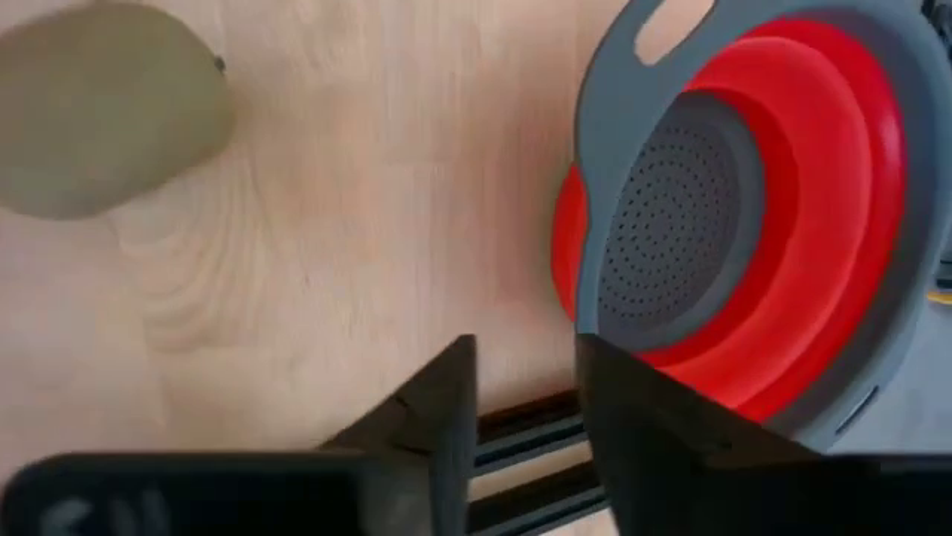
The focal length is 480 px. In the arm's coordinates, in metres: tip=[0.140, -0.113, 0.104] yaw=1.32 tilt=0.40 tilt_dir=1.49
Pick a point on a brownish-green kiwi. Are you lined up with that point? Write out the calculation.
Brownish-green kiwi: at (116, 116)
Spot straight below the gripper: (404, 243)
Gap right in the image ~ -0.092 m
Gap up in the image ~ 0.053 m
Image right, in the arm's axes = (cos(yaw), sin(yaw)) = (cos(1.32), sin(1.32)) = (0.248, 0.969)
Image up, in the arm's axes = (-sin(yaw), cos(yaw)) = (-0.969, 0.248)
Move = gap right * image right + gap up * image up = -0.092 * (0.248, 0.969) + 0.053 * (-0.969, 0.248) = (-0.074, -0.076) m
Target = tip + move = (0.140, -0.113) + (-0.074, -0.076) = (0.066, -0.189) m
Length of the move = sqrt((-0.074)**2 + (-0.076)**2) = 0.106 m
Lined up (within 0.02 m)? 0.106 >= 0.02, so no
